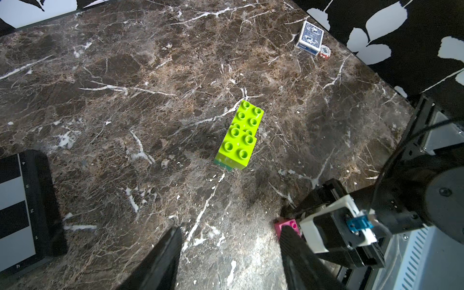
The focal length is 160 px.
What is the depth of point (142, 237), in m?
0.241
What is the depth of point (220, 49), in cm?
40.2
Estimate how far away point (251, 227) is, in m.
0.277
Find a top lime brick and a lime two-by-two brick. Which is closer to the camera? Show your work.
Top lime brick: pixel (249, 115), depth ~ 20.1 cm
Lime two-by-two brick: pixel (237, 146), depth ~ 16.4 cm
Comparison: 16.4 < 20.1
Closer to the camera: lime two-by-two brick
